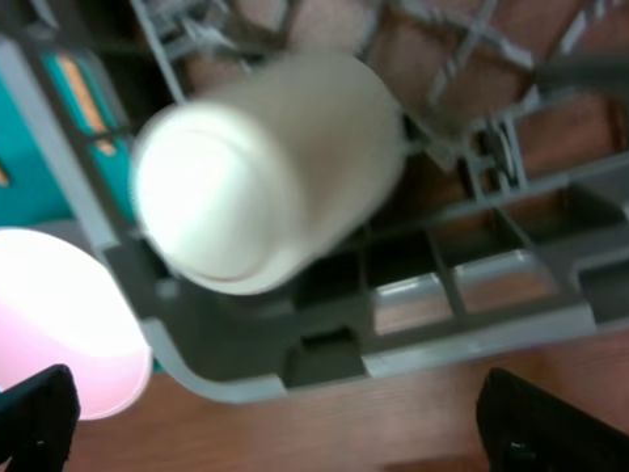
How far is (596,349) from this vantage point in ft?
0.79

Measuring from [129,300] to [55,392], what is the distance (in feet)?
0.18

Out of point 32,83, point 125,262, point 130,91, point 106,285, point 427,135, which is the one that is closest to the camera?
point 32,83

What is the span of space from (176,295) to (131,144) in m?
0.06

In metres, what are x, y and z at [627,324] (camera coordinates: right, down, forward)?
(0.086, 0.024, 0.125)

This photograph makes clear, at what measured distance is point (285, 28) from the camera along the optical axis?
0.19m

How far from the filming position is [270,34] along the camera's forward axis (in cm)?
18.9

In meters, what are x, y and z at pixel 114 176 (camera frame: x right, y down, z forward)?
(-0.110, -0.033, 0.224)

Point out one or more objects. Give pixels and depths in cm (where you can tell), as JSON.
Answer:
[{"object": "rack", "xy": [541, 327], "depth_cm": 12.8}, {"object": "cup", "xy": [267, 171]}]

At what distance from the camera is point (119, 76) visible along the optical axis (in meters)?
0.16

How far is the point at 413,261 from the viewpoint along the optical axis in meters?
0.20

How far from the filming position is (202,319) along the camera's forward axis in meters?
0.16

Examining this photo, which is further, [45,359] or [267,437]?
[267,437]

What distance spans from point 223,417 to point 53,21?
252mm

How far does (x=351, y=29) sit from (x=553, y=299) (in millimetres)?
137

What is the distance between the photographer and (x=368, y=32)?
18.6 cm

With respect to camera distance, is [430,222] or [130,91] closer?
[130,91]

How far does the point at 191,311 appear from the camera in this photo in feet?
0.52
